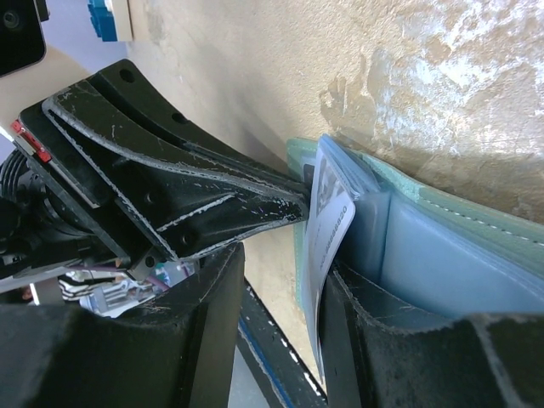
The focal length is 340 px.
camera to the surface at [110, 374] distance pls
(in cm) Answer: The camera is 4 centimetres from the surface at [110, 374].
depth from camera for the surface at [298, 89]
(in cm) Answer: It's 16 centimetres away.
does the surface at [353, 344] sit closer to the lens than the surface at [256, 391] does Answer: yes
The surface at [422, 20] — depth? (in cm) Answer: 10 centimetres, roughly.
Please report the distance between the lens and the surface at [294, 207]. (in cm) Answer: Roughly 16 centimetres from the viewpoint.
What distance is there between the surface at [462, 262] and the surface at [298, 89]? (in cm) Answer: Around 11 centimetres, point to point.
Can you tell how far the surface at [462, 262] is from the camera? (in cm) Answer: Approximately 9 centimetres.
